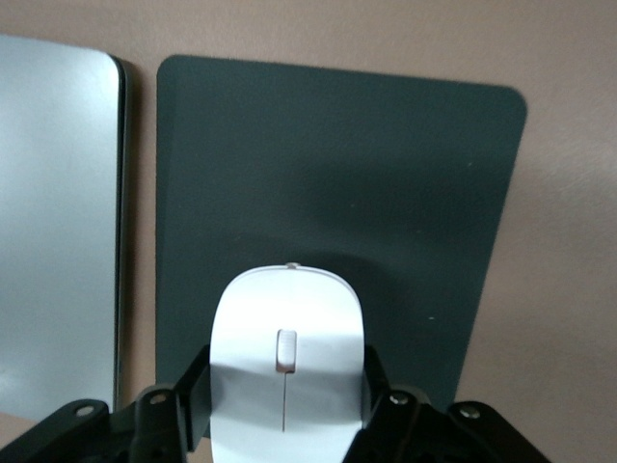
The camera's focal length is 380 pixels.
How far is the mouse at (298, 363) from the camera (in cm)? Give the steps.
Actual span: about 5.4 cm
Edge pixels: (210, 363), (362, 363)
Span in pixels = 362 - 210 = 152 px
Distance = focal length * actual span / span in pixels = 380 * 5.4 / 152 = 13.5 cm
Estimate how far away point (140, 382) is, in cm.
21.5
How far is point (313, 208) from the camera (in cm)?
17.4
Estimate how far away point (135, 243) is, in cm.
19.4
